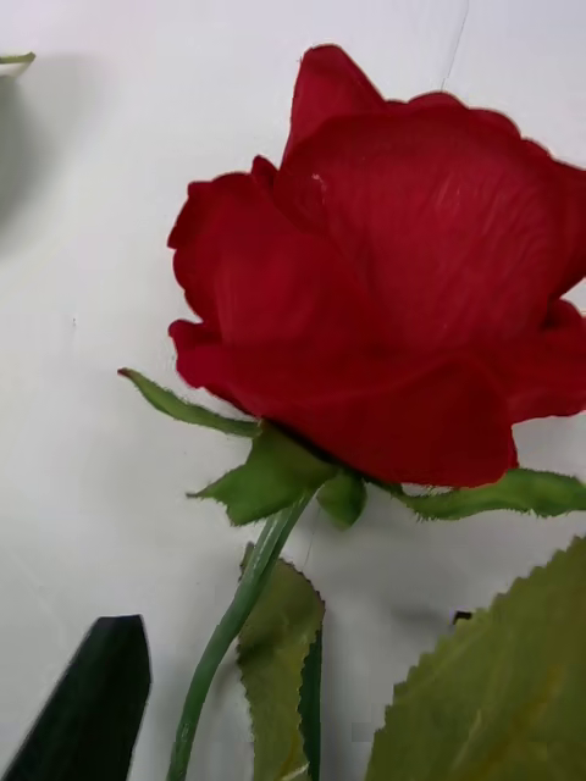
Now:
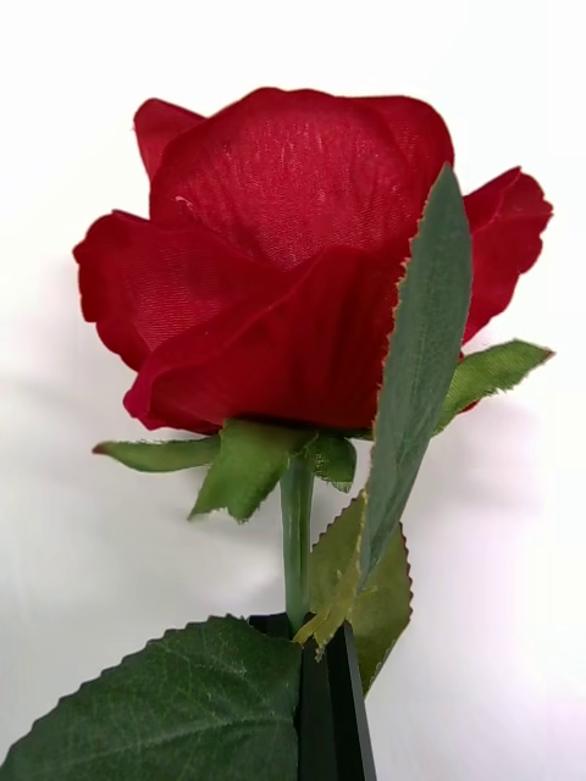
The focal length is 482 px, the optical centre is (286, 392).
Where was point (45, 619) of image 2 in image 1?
out of view
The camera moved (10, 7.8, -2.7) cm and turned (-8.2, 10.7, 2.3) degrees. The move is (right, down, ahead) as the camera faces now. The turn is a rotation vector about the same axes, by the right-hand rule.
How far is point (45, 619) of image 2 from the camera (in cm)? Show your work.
Same point in image 1: out of view, so can't triangulate
Depth by eye: about 13.9 cm
